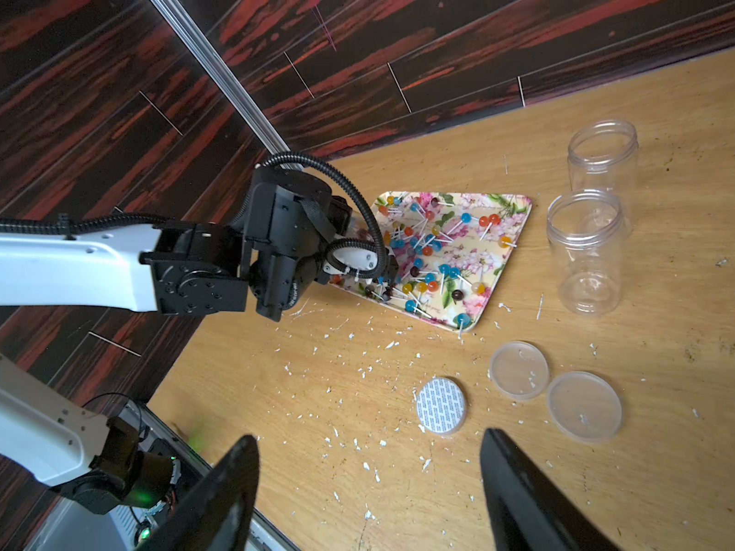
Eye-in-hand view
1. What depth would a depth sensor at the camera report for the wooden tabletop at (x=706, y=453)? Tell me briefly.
22.7 cm, roughly.
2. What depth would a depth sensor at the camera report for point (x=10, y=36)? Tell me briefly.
54.4 cm, roughly.
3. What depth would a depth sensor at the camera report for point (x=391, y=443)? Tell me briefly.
34.7 cm, roughly.
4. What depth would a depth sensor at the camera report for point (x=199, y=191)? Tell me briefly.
80.3 cm, roughly.
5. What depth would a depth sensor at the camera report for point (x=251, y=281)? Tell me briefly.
29.3 cm, roughly.
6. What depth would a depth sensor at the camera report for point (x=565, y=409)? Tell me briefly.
28.1 cm, roughly.
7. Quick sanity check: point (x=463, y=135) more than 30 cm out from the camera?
Yes
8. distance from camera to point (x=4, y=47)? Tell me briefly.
Roughly 53.8 cm.
